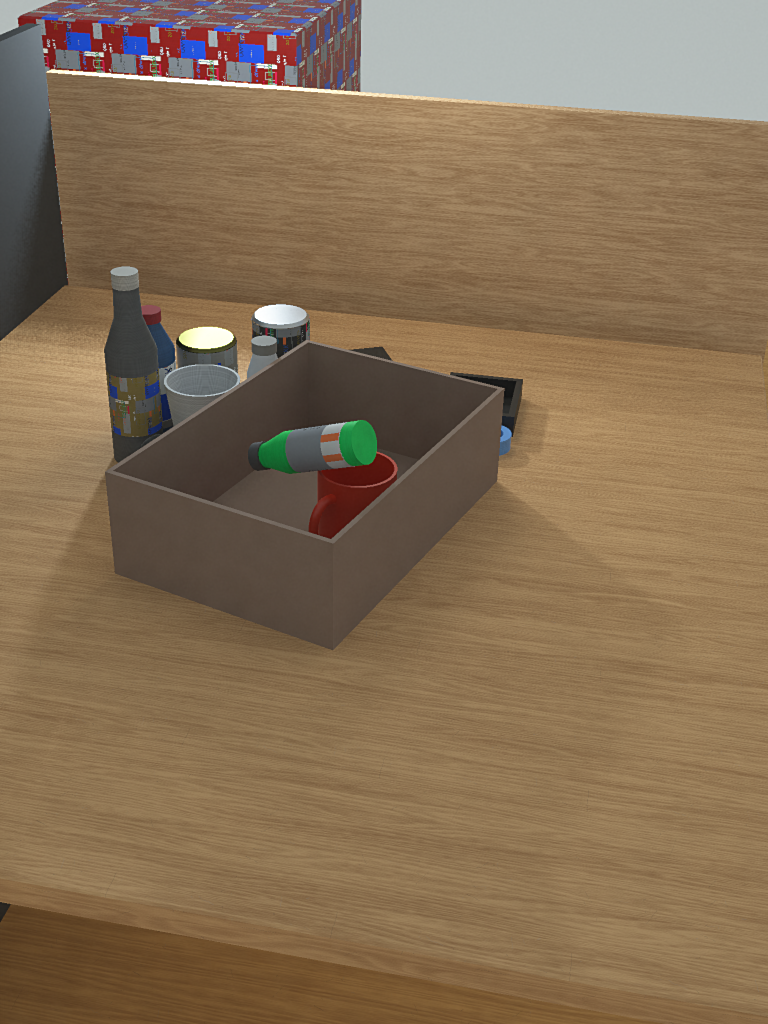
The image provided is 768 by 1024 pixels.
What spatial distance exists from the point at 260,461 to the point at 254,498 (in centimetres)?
12.4

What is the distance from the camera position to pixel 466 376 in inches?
67.39

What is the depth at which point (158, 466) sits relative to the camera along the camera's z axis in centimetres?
135.2

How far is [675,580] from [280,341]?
593 millimetres

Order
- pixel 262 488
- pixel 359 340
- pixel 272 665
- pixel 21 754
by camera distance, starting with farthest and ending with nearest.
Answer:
pixel 359 340, pixel 262 488, pixel 272 665, pixel 21 754

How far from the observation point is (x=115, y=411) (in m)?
1.51

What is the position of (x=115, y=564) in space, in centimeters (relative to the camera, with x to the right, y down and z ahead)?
(-27.5, 5.4, 133.7)

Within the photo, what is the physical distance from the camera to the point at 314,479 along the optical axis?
4.973ft

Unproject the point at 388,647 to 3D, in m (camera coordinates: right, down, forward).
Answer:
(0.004, 0.129, 1.246)

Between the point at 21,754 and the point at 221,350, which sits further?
the point at 221,350

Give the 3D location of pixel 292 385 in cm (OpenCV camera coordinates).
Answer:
(-10.9, -15.1, 155.8)

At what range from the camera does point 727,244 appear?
184.6cm

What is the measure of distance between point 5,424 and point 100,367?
19.4 centimetres

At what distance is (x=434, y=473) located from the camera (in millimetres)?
1349

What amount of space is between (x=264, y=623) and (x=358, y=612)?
3.62 inches

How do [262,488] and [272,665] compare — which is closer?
[272,665]

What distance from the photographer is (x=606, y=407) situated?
170.4 cm

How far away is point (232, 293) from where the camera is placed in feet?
6.69

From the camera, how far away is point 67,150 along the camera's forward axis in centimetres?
197.6

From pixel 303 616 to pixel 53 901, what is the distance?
36.2cm

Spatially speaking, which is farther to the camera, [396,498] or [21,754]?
[396,498]

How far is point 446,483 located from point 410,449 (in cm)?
18.4

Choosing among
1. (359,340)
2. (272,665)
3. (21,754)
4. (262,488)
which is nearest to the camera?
(21,754)
